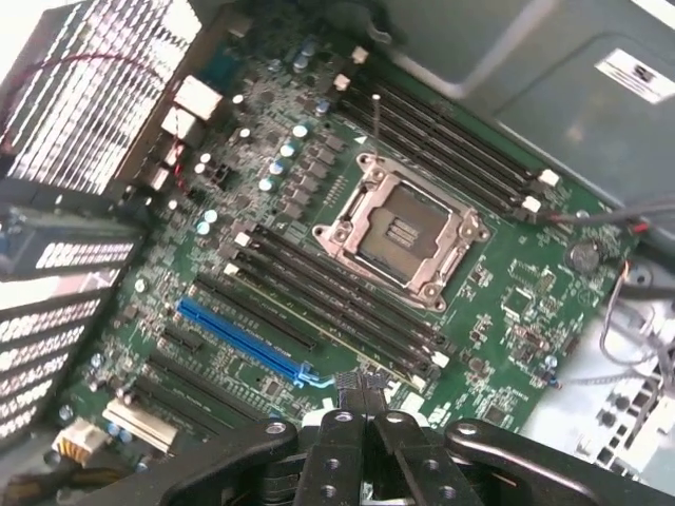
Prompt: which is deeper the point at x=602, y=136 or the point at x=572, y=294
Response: point at x=572, y=294

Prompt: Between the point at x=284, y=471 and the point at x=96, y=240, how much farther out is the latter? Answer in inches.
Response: 4.9

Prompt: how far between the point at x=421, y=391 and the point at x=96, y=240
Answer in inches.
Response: 8.7

